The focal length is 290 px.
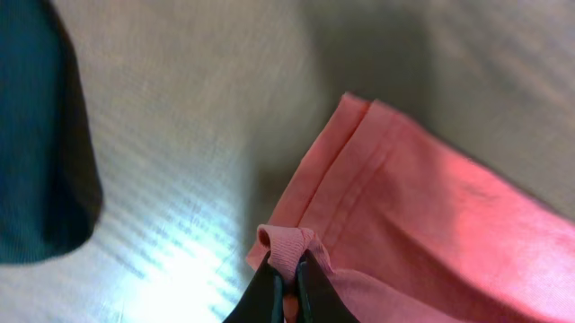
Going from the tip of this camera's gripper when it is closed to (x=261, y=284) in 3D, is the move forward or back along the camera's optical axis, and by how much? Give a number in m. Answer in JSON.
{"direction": "back", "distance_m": 0.027}

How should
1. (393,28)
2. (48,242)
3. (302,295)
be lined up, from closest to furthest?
(302,295) < (48,242) < (393,28)

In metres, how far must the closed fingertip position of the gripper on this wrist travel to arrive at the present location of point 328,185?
0.06

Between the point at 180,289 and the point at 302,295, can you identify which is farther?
the point at 180,289

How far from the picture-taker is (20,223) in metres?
0.11

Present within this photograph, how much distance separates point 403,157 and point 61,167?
0.17 m

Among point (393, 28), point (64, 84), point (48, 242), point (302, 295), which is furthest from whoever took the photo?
point (393, 28)

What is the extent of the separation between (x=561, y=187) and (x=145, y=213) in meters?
0.22

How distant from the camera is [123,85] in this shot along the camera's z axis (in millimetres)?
146

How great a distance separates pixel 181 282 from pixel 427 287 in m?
0.12

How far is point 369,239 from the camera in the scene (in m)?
0.15

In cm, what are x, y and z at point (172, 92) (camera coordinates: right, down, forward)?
(-6.0, -3.5, 14.7)

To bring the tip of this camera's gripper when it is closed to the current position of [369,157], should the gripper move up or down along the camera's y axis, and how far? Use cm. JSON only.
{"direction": "up", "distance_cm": 3.6}

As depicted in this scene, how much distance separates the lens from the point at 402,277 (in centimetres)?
14.6

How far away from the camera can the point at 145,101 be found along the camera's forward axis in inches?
5.76

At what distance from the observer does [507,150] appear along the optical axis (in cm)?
15.9

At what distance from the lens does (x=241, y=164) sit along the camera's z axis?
0.15m

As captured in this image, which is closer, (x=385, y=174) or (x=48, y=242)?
(x=48, y=242)

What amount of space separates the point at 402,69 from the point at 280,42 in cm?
6.7

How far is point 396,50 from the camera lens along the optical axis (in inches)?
6.18

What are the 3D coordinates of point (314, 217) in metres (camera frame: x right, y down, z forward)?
(0.012, 0.028, 0.146)

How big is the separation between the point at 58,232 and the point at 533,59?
0.25 meters

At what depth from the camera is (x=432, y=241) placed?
0.485 feet

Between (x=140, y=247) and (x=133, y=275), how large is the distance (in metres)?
0.01

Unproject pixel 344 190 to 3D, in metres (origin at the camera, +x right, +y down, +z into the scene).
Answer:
(0.028, 0.015, 0.148)

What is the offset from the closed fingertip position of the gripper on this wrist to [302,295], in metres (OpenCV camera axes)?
(0.004, -0.003, -0.030)

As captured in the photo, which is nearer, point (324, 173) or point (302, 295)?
point (302, 295)
